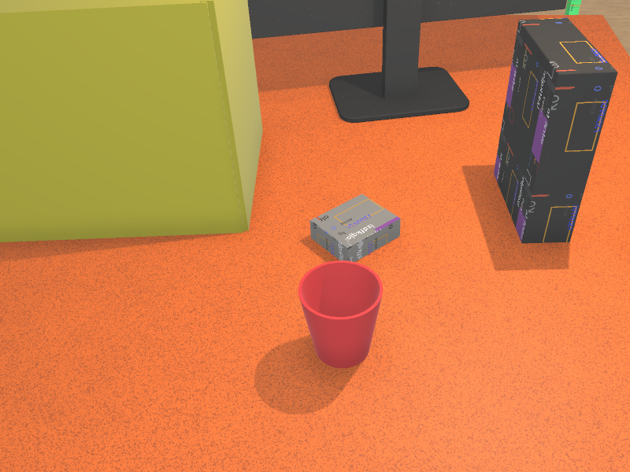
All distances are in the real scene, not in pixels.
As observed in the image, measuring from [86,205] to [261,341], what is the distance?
294 millimetres

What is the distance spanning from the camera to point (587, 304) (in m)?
0.632

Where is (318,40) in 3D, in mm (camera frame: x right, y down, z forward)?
(8, -417, 1266)

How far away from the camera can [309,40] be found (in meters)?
1.269

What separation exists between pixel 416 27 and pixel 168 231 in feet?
1.670

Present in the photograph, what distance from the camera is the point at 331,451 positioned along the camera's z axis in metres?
0.513

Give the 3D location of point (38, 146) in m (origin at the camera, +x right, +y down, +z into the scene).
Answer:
(-0.316, -0.102, 0.680)

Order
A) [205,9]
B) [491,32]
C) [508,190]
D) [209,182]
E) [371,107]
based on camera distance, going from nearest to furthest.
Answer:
1. [205,9]
2. [209,182]
3. [508,190]
4. [371,107]
5. [491,32]

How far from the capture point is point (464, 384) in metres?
0.560

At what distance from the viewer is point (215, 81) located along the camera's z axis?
0.630 metres

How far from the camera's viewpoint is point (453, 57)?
3.802 ft

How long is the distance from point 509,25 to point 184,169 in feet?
2.943

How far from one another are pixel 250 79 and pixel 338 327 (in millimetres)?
449

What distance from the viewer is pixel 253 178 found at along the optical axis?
0.834 meters

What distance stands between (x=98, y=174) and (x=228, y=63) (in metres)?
0.205

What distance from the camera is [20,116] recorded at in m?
0.656

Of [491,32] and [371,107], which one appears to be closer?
[371,107]

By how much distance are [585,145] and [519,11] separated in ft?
1.448

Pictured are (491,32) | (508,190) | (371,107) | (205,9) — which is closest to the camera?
(205,9)

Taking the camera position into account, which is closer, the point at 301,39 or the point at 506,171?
the point at 506,171

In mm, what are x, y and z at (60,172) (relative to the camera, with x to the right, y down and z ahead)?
(-301, -75, 702)

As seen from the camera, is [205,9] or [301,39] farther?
[301,39]

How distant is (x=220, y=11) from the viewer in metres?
0.620
